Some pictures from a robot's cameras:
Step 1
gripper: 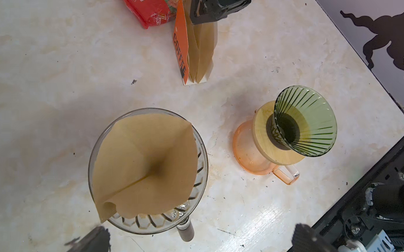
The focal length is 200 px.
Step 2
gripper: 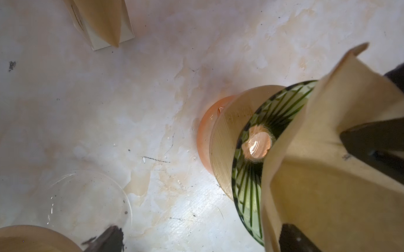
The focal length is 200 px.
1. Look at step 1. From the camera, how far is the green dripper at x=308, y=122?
approximately 30.7 cm
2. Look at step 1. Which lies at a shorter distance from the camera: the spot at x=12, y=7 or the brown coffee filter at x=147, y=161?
the brown coffee filter at x=147, y=161
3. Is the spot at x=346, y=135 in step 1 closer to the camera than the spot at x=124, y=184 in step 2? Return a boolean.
false
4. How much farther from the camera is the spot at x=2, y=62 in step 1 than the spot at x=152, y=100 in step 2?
11.1 cm
